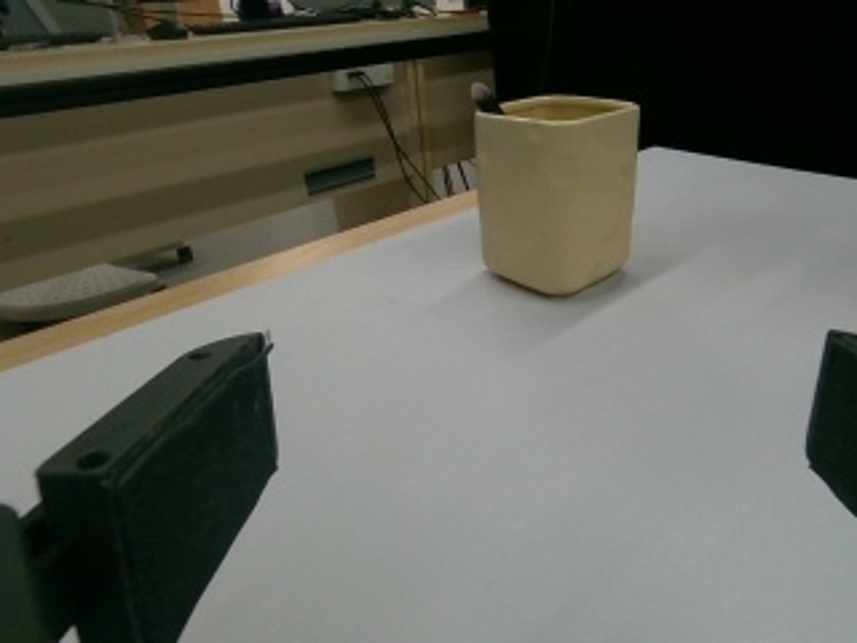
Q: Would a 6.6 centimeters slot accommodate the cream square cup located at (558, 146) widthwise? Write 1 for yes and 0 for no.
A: 0
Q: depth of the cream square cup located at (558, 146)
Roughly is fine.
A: The camera is 32 centimeters from the cream square cup located at (558, 146).
